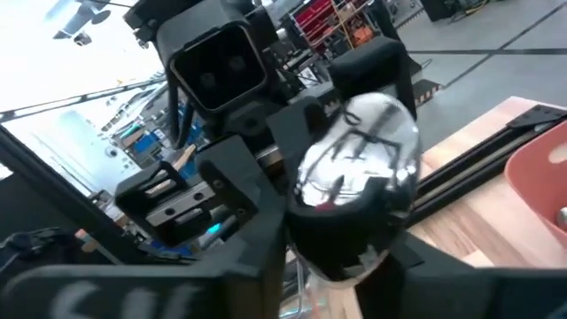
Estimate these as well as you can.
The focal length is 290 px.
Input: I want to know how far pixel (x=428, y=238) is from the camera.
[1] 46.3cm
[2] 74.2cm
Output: 1
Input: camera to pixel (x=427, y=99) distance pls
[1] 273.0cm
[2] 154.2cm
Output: 1
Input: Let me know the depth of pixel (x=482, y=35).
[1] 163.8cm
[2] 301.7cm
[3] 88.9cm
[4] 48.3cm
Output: 2
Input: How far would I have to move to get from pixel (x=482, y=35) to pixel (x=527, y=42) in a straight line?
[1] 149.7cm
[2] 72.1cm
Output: 2
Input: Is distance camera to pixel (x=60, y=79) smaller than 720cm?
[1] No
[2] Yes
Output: 2
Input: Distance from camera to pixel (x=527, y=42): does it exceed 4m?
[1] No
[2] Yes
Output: 1
